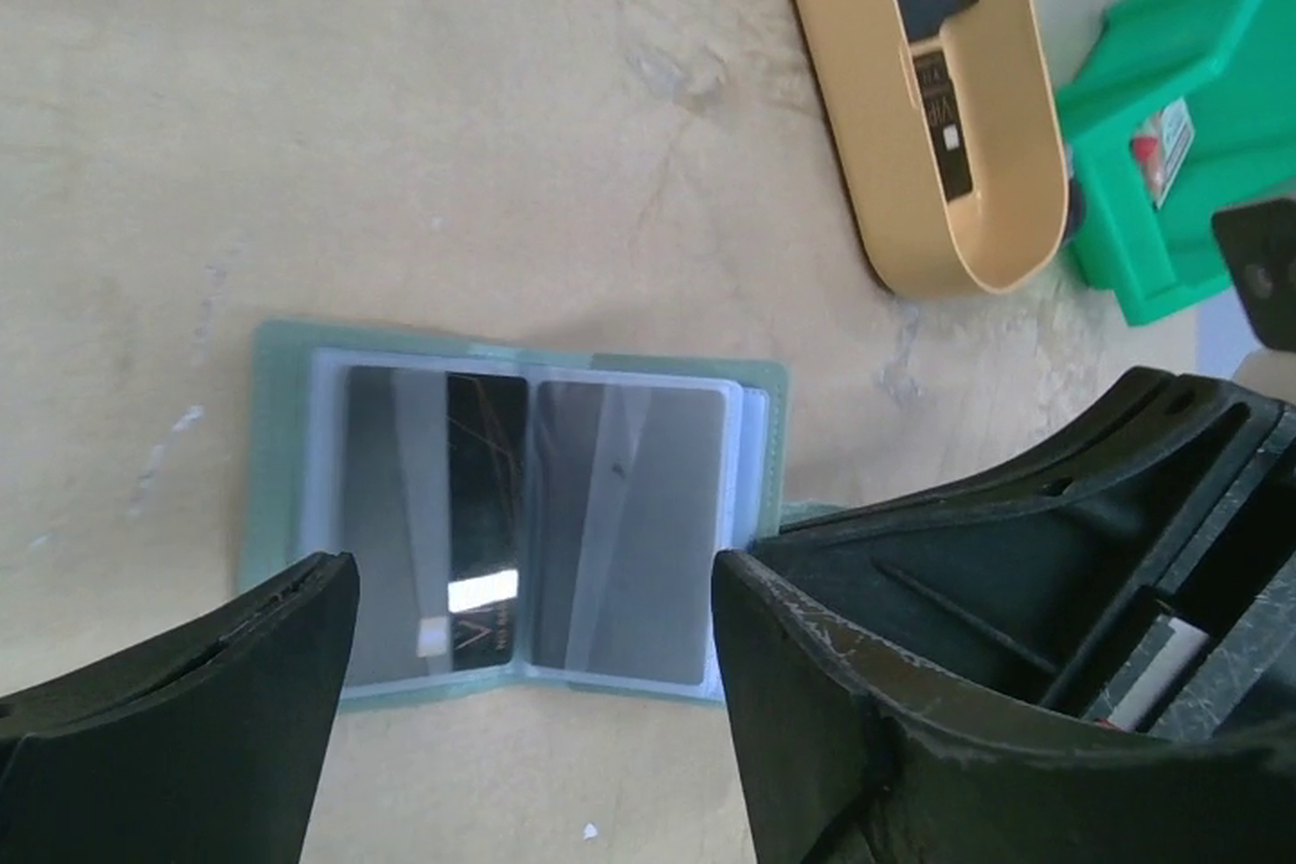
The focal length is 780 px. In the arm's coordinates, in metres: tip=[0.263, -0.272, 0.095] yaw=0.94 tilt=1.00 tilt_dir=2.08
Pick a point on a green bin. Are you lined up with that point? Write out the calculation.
Green bin: pixel (1219, 53)
Spot straight below the gripper: (395, 539)
Gap right in the image ≈ 0.358 m
Gap up in the image ≈ 0.210 m
Image right, in the arm's axes = (cos(yaw), sin(yaw)) = (cos(0.94), sin(0.94)) = (0.590, 0.808)
Image up, in the arm's axes = (-sin(yaw), cos(yaw)) = (-0.808, 0.590)
Move = gap right × image right + gap up × image up = 0.358 × (0.590, 0.808) + 0.210 × (-0.808, 0.590) = (0.042, 0.413) m
Target = tip + move = (0.263, -0.272) + (0.042, 0.413) = (0.305, 0.141) m
Length of the move = √(0.042² + 0.413²) = 0.415 m
Lined up (within 0.02 m)? 0.415 ≥ 0.02, so no
